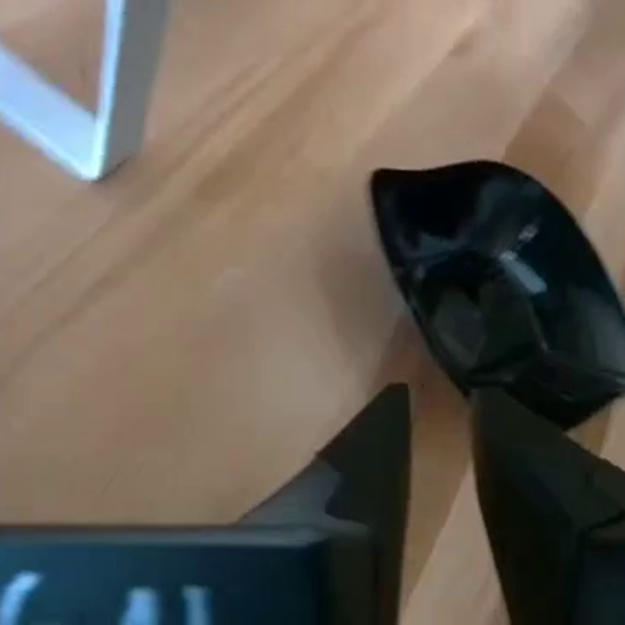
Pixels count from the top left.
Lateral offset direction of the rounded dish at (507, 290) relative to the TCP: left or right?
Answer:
right
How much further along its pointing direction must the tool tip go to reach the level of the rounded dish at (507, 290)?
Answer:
I'd say 0.066m.
